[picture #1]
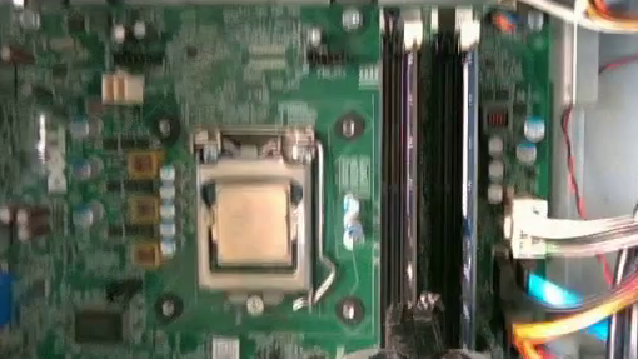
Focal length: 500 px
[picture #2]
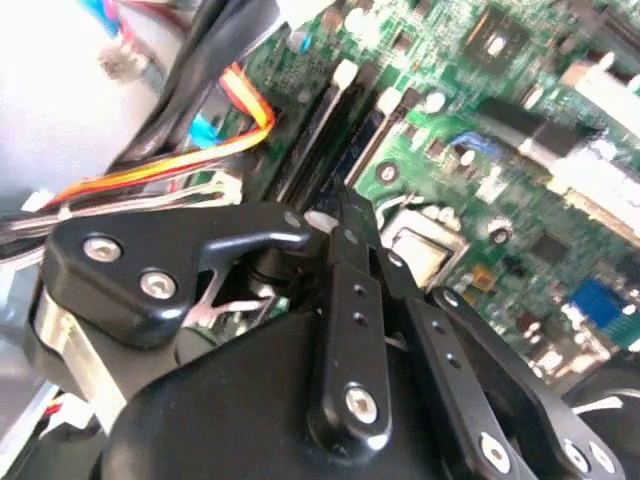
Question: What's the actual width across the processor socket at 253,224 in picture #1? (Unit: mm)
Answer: 46

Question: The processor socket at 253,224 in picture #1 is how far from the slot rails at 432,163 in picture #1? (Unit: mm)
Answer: 75

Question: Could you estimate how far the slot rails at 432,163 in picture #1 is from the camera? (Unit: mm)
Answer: 195

